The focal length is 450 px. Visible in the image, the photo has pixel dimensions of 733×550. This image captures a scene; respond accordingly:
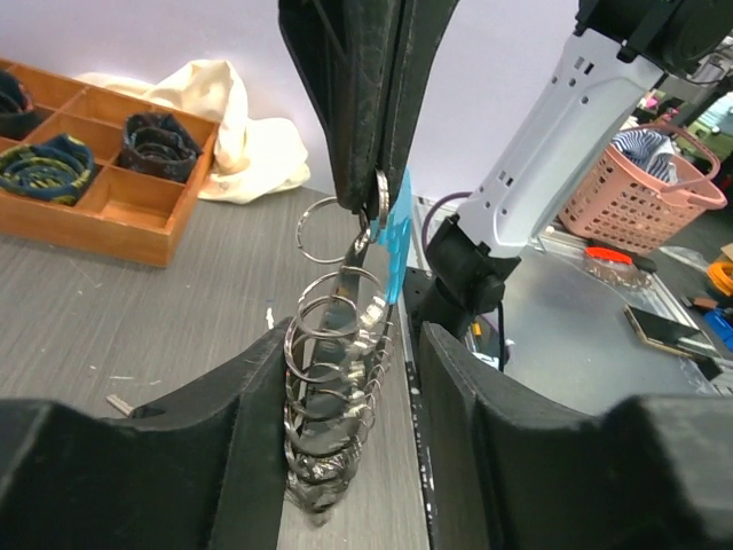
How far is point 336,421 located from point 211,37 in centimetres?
63.9

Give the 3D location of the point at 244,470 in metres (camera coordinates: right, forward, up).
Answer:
(-0.021, 0.077, -0.033)

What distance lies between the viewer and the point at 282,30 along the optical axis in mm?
145

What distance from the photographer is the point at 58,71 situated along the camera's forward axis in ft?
2.04

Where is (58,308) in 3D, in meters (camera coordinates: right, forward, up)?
(-0.276, 0.398, -0.028)

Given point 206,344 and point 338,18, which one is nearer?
point 338,18

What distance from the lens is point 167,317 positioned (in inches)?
17.02

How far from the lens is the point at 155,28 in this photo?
23.40 inches

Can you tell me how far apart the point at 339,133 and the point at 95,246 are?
42.2cm

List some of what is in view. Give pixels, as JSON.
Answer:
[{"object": "silvery keyring", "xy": [332, 378]}]

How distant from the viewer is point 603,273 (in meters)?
0.81

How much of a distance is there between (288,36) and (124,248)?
1.257ft

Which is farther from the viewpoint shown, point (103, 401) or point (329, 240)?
point (329, 240)

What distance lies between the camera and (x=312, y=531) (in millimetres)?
336

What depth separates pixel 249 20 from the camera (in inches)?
23.48

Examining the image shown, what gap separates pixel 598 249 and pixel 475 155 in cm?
32.1

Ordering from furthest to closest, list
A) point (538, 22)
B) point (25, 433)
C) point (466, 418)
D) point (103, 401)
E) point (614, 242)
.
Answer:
point (614, 242) > point (538, 22) > point (103, 401) > point (466, 418) > point (25, 433)

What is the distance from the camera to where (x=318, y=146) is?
0.72 m
